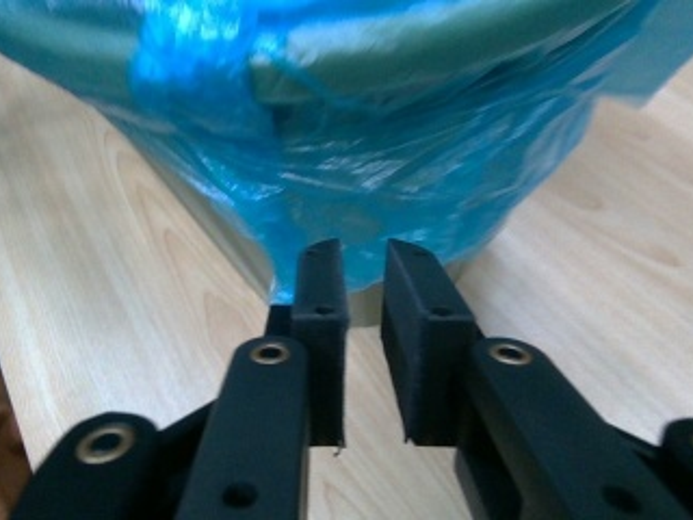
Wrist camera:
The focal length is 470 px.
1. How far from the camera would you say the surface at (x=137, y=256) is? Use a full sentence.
Measured from the camera, the surface at (x=137, y=256) is 300 mm away.
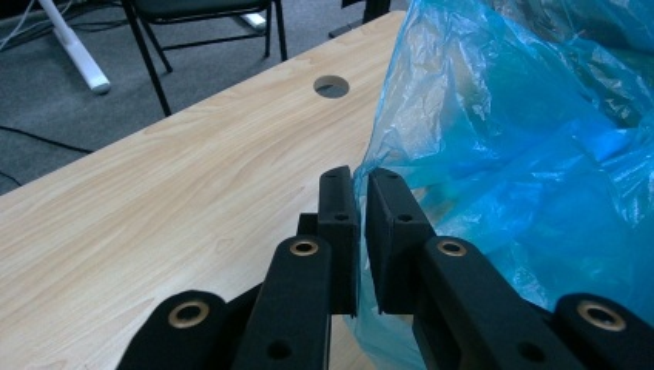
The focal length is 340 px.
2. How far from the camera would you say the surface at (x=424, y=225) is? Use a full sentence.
Measured from the camera, the surface at (x=424, y=225) is 75 mm away.
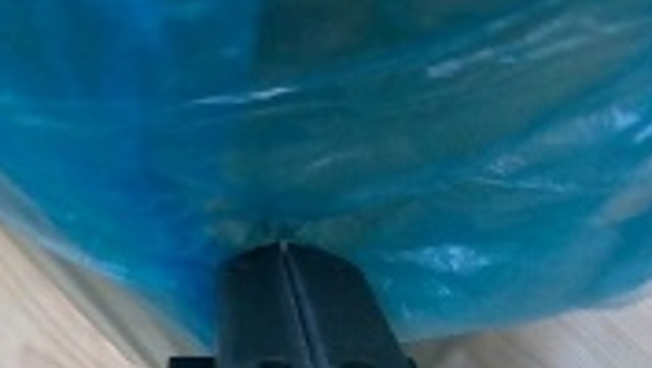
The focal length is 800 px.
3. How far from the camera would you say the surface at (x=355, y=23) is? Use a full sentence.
Measured from the camera, the surface at (x=355, y=23) is 106 mm away.
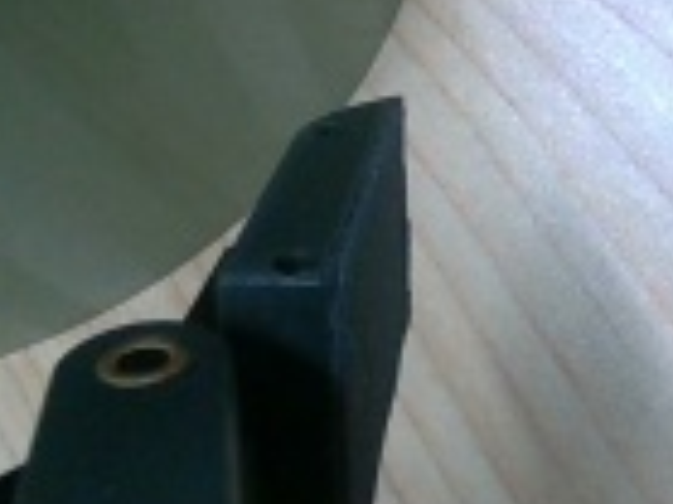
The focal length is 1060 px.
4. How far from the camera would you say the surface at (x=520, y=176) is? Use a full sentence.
Measured from the camera, the surface at (x=520, y=176) is 149 mm away.
